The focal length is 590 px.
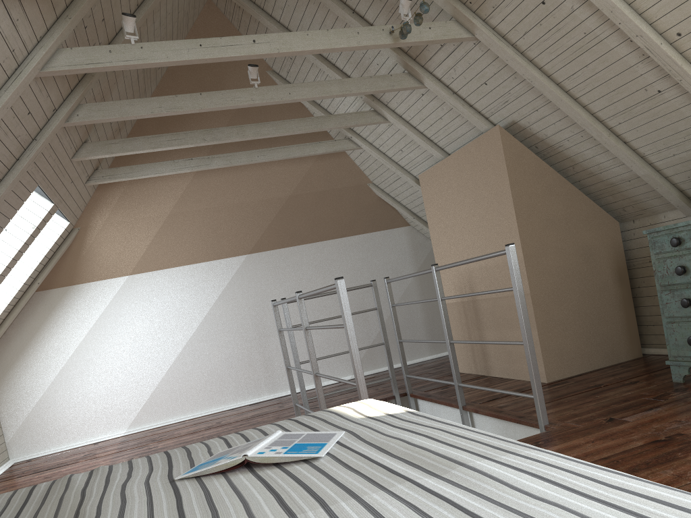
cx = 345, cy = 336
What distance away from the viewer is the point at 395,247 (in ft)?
18.5

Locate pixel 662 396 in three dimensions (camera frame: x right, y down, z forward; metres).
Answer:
(1.45, 0.28, 2.72)

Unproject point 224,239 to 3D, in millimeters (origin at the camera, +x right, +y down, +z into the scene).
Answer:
(-1035, -823, 5068)

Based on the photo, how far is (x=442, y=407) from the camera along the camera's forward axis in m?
3.77

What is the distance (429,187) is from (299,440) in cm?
355

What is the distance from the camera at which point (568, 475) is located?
0.75m

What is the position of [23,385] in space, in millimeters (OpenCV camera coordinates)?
(-2566, 393, 4725)

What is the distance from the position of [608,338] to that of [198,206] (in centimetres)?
322

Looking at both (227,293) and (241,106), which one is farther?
(227,293)

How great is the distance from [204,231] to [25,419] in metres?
2.07

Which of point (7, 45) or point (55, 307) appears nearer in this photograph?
point (7, 45)

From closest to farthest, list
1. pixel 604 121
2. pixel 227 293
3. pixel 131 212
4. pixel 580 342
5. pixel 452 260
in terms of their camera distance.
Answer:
pixel 604 121
pixel 580 342
pixel 452 260
pixel 131 212
pixel 227 293

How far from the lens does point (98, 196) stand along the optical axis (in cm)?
449

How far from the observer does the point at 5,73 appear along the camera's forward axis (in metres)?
2.24

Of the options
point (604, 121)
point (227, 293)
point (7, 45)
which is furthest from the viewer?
point (227, 293)

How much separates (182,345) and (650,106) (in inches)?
150

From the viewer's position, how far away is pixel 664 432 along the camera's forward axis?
2230mm

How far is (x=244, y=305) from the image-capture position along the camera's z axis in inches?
206

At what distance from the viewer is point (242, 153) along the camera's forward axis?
4.40m

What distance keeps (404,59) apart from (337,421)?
271cm

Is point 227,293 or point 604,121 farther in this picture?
point 227,293

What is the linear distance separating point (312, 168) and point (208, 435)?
7.73ft

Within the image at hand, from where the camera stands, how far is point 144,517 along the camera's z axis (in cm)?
89
